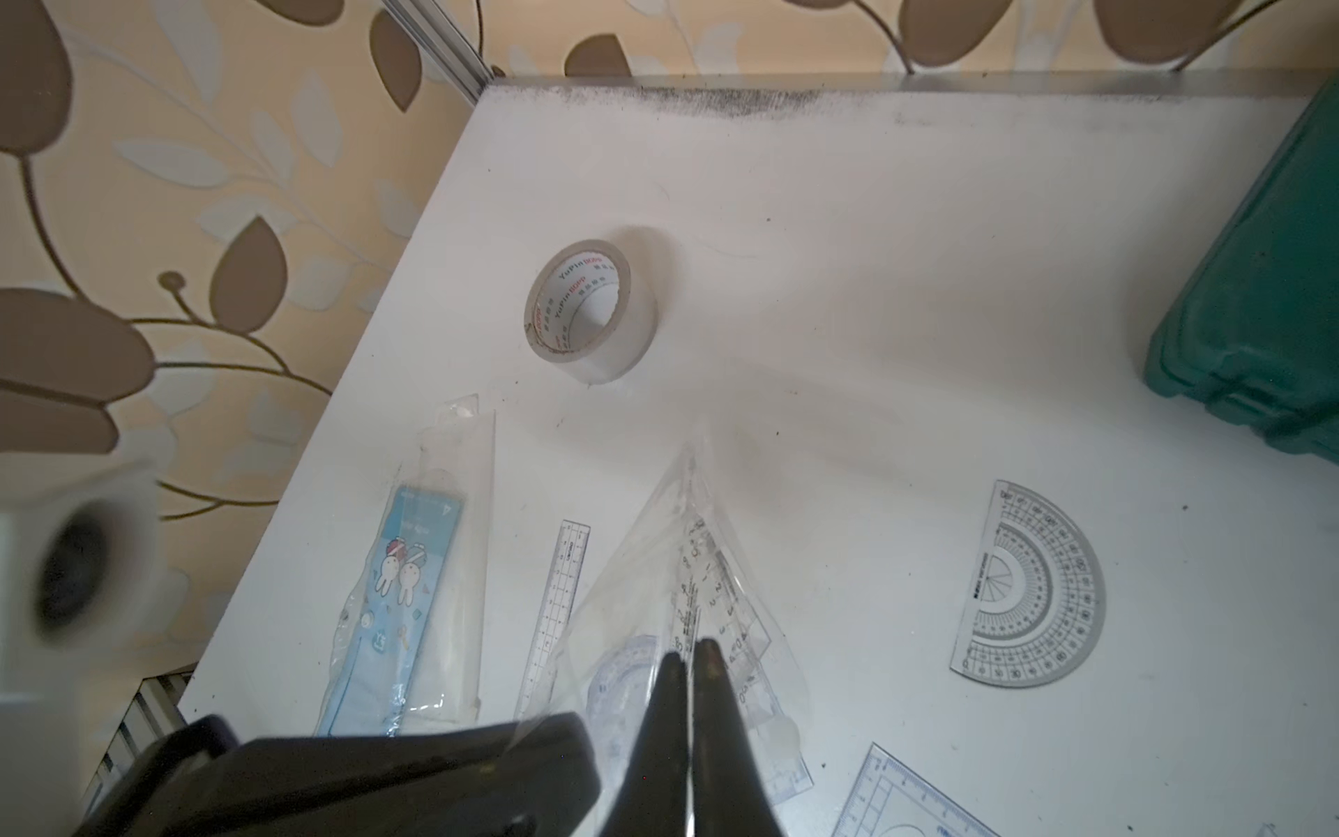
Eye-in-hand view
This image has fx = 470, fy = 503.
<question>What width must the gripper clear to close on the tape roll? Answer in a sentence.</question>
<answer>The width of the tape roll is 10.5 cm.</answer>
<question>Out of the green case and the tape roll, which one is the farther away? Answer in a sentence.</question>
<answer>Of the pair the green case and the tape roll, the one farther out is the tape roll.</answer>
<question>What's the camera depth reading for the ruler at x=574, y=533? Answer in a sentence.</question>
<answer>From where the picture was taken, the ruler at x=574, y=533 is about 35.5 cm away.</answer>
